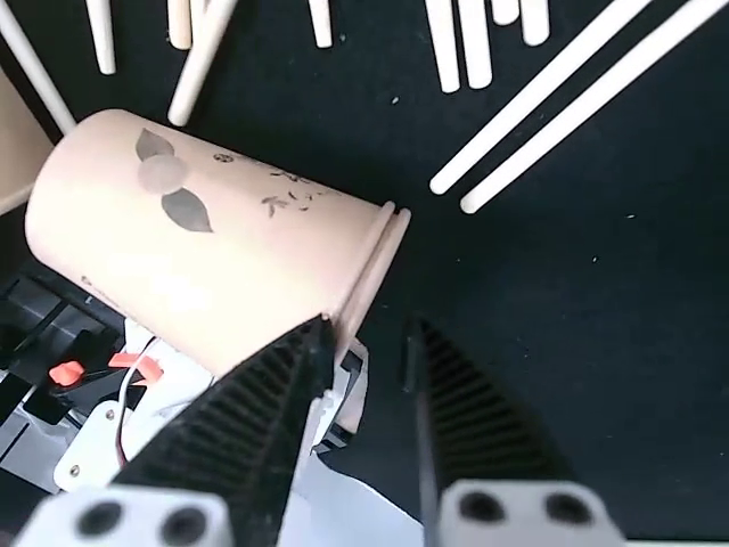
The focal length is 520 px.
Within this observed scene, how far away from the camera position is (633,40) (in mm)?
120

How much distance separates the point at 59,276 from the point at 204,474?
0.610 ft

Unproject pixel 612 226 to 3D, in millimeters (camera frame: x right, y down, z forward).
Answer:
(76, -12, 155)

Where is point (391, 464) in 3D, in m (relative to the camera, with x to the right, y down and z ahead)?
(0.018, 0.109, 0.286)

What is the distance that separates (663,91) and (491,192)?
0.05m

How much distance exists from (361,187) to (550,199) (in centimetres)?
5.8

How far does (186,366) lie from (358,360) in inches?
3.02

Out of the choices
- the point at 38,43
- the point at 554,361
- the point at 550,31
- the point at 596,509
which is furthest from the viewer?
the point at 554,361

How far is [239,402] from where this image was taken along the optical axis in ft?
0.34

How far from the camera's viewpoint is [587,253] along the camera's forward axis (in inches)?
6.44

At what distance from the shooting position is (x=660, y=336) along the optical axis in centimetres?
17.9

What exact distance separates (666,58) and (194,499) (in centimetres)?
13.6

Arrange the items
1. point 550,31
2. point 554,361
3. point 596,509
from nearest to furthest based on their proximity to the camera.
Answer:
point 596,509
point 550,31
point 554,361

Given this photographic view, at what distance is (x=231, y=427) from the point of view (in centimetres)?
9.7

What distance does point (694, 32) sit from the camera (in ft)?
0.38

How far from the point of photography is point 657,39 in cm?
11.8

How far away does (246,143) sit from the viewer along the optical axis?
0.17m

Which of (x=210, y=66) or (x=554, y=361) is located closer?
(x=210, y=66)

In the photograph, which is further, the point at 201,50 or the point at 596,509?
the point at 201,50

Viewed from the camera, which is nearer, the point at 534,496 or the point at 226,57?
the point at 534,496

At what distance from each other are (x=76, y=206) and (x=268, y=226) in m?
0.06

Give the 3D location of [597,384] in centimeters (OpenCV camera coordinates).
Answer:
(9.4, 4.6, 20.3)

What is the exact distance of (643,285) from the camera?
6.56 inches
